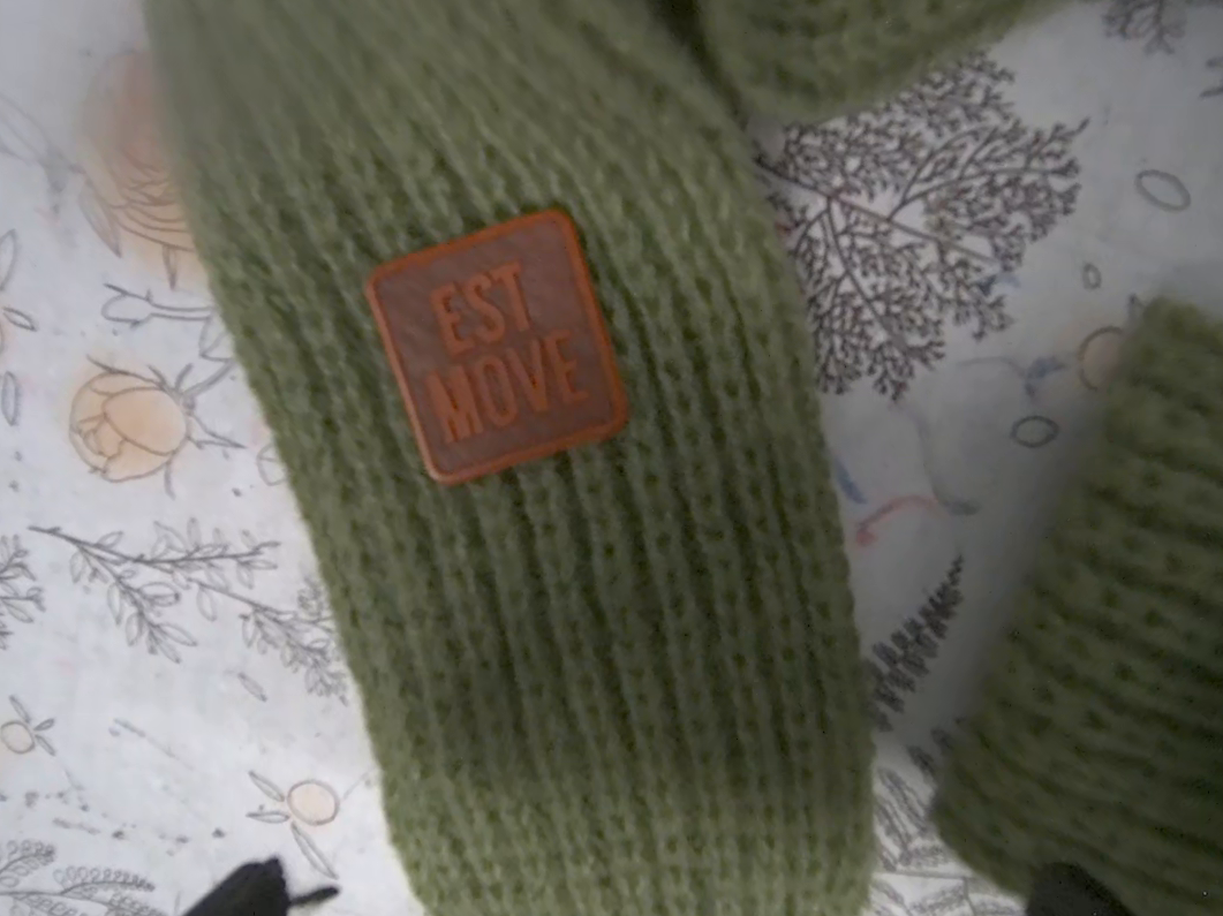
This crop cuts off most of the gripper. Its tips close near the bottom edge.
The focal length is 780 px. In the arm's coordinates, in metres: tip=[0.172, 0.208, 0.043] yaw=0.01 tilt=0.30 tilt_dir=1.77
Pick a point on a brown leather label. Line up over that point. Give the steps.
Brown leather label: pixel (485, 304)
Spot straight below the gripper: (668, 805)
Error right in the image ≈ -0.024 m
Error up in the image ≈ 0.068 m
Image right, in the arm's axes = (cos(yaw), sin(yaw)) = (cos(0.01), sin(0.01)) = (1.000, 0.010)
Image up, in the arm's axes = (-sin(yaw), cos(yaw)) = (-0.010, 1.000)
Move = error right * image right + error up * image up = -0.024 * (1.000, 0.010) + 0.068 * (-0.010, 1.000) = (-0.025, 0.068) m
Goal = tip + move = (0.172, 0.208) + (-0.025, 0.068) = (0.147, 0.276) m
Length of the move = sqrt((-0.025)^2 + 0.068^2) = 0.072 m
Lined up before moving (within 0.02 m)? 0.072 >= 0.02, so no
